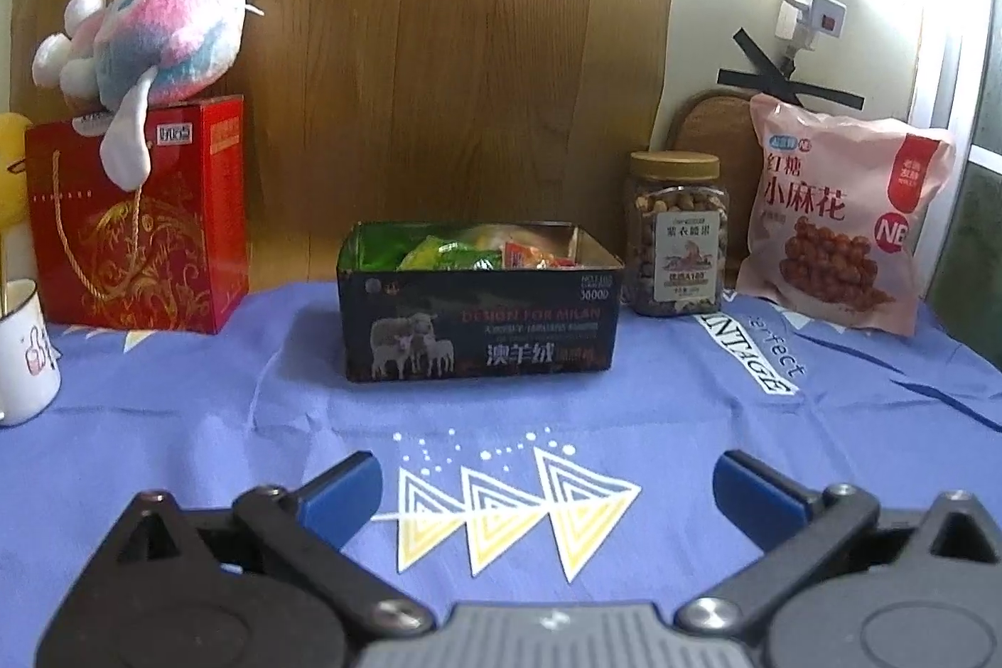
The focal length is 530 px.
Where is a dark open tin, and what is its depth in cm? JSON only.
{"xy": [481, 335], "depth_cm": 36.1}
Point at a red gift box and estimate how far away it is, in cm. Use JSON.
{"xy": [139, 214], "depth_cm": 31.9}
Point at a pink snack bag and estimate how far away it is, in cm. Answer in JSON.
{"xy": [842, 224], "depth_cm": 47.0}
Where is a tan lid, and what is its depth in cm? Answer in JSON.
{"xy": [676, 165], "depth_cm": 45.5}
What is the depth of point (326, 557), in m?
0.070
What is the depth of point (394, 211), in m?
0.496
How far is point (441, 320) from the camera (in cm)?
34.8
